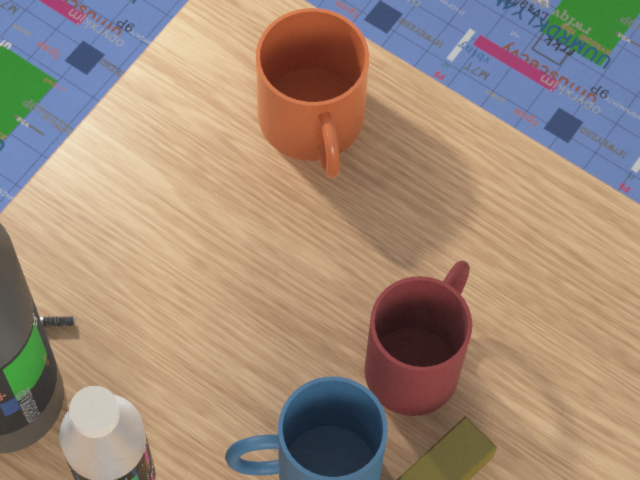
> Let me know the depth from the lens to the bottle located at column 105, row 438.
1018 mm
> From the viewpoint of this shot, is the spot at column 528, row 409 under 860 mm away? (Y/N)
N
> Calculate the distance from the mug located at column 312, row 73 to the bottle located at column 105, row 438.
399 mm
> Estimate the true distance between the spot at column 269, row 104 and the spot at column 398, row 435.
265 mm
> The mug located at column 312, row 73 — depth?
1294 mm
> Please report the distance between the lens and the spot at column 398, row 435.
1171 mm
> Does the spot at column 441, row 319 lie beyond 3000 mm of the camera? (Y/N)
N
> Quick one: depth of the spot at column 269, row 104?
1214 mm
